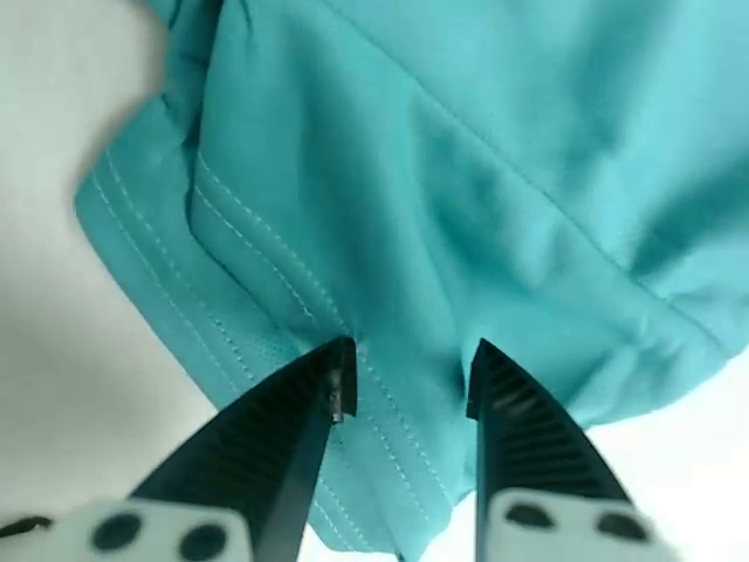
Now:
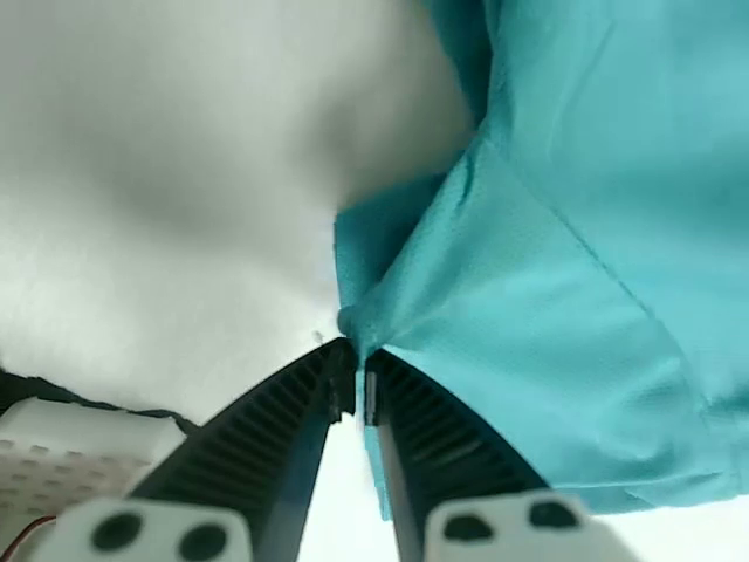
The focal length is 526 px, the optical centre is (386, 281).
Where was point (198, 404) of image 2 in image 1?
[59, 497]
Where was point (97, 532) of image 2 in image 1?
on the gripper
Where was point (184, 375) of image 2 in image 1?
[26, 466]
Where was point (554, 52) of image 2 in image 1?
out of view
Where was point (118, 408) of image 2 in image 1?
out of view
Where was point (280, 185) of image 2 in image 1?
[24, 190]
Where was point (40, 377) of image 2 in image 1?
out of view
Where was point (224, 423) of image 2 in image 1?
on the gripper
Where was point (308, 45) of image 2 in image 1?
out of view
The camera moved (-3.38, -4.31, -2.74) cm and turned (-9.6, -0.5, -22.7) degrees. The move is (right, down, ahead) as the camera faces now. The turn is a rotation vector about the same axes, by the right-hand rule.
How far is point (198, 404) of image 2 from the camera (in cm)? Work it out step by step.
In image 1: (59, 497)
Lens distortion: small
With the camera's turn undone = (59, 497) rotated by (9.6, 0.5, 22.7) degrees = (37, 267)
Disparity in x = 37 − 198 = -161 px
Pixels from centre = 37 − 386 = -349 px
Depth = (focal length × move right − pixels from centre × move ahead) / disparity = (526 × (-3.38) − (-349) × (-2.74)) / (-161) = (-1777.88 − 956.26) / (-161) = -2734.14 / (-161) = 17.0 cm
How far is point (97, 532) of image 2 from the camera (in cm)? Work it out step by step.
In image 1: it moves with the camera, so can't triangulate
Depth ≈ 7.0 cm
